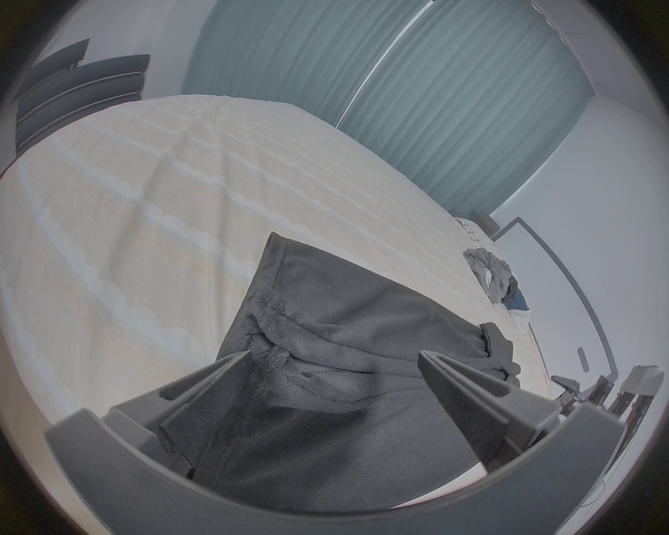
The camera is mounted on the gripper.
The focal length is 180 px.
Q: Work out how far pixel (348, 406) is from pixel (426, 127). I need it in cm.
A: 167.3 cm.
Q: Say the depth of pixel (245, 232). I need it in cm.
A: 15.8 cm.
Q: Q: distance between pixel (261, 194) and pixel (447, 149) in cm?
A: 163.1 cm.
Q: camera to pixel (447, 149) distance pls
I need it in cm.
A: 115.0 cm.
